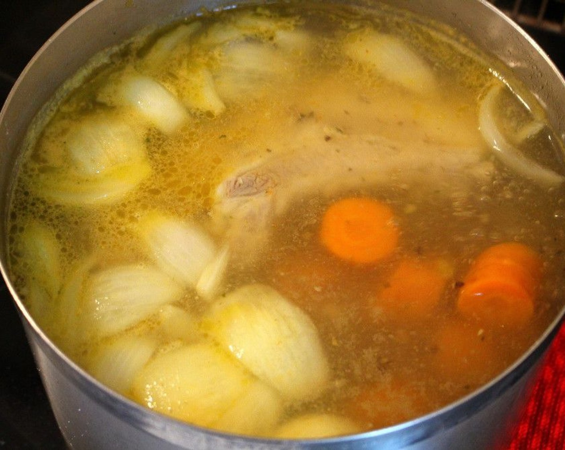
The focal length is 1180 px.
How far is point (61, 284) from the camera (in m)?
0.47
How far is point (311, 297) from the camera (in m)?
0.47
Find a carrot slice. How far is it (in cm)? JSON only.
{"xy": [501, 285], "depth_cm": 46.8}
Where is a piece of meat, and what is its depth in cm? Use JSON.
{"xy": [332, 177], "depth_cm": 51.2}
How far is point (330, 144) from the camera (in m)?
0.52
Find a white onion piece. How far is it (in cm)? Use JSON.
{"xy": [207, 390], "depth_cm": 44.3}
